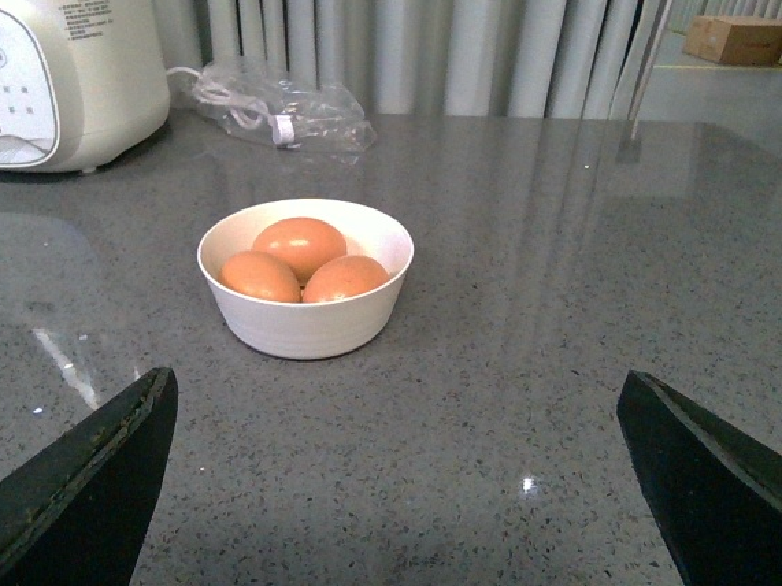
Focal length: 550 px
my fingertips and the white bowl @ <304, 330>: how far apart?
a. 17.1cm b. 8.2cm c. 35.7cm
a
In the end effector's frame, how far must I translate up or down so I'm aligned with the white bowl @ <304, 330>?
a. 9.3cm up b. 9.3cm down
b
